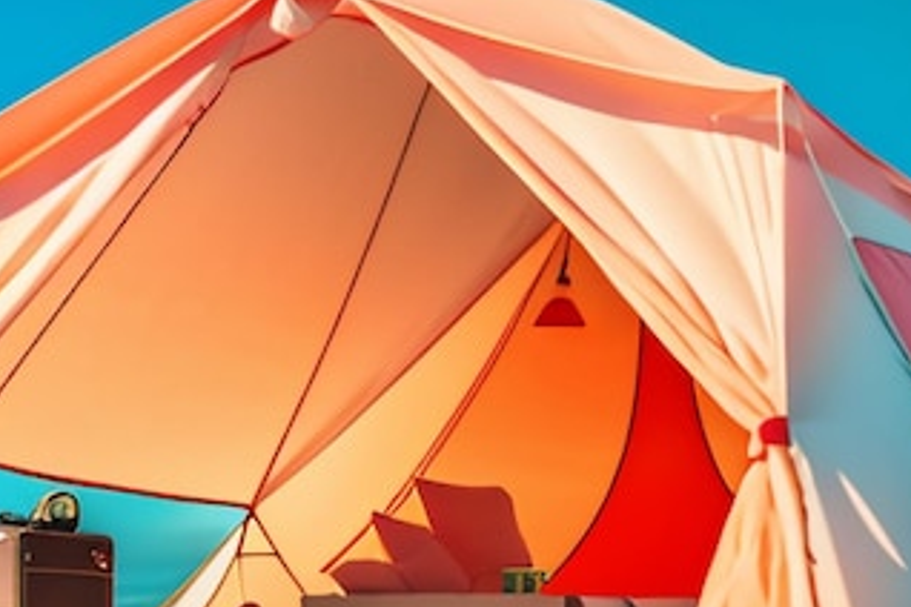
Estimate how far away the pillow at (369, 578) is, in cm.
876.6
